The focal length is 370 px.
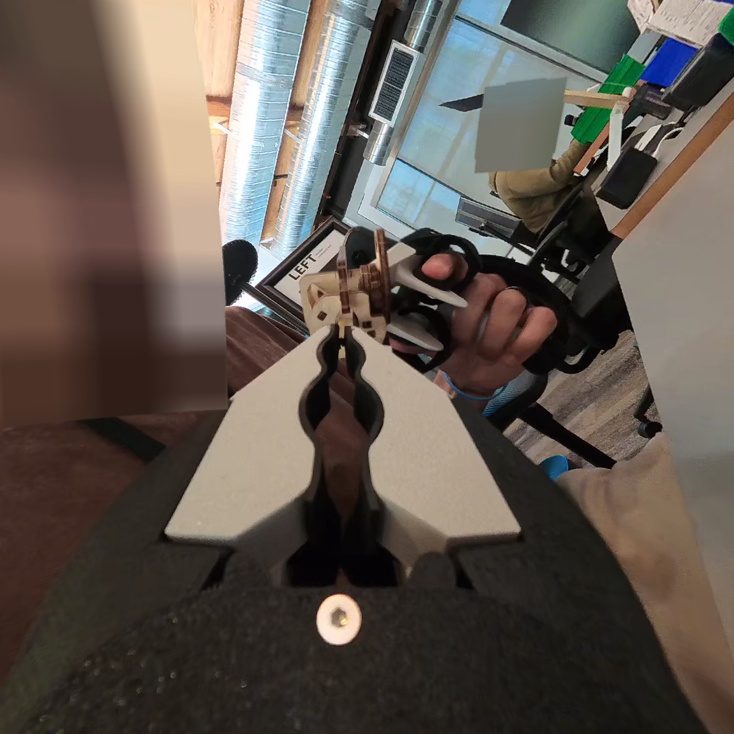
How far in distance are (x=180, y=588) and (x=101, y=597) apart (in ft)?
0.038

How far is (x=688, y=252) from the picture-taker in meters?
0.388

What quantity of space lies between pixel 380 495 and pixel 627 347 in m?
2.362

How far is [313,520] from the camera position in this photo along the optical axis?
2.99 inches

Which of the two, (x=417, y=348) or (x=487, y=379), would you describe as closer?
(x=417, y=348)

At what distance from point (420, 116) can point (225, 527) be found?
5799 millimetres

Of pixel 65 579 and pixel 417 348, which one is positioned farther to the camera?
pixel 417 348

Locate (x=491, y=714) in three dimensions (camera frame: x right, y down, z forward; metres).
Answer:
(0.014, 0.040, 0.042)

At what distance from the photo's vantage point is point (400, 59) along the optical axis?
12.603 feet

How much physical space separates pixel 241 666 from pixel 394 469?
0.042 m

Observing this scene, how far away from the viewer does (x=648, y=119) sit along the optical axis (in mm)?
1313

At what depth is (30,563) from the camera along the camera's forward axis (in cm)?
19.4

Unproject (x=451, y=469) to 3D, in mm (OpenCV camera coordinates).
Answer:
(17, 21, 77)

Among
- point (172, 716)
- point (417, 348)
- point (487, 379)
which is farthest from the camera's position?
point (487, 379)

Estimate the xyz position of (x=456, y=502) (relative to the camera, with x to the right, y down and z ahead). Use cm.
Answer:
(1.7, 2.6, 7.1)

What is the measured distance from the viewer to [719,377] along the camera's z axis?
237 millimetres

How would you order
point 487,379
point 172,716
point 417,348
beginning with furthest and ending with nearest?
point 487,379 → point 417,348 → point 172,716

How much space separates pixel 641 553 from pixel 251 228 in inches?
142.56

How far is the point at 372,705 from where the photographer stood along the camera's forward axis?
0.042 m

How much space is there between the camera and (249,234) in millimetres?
3356

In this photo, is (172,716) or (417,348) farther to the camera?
(417,348)

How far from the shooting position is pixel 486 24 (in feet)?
13.563

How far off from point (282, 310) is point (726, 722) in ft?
2.222
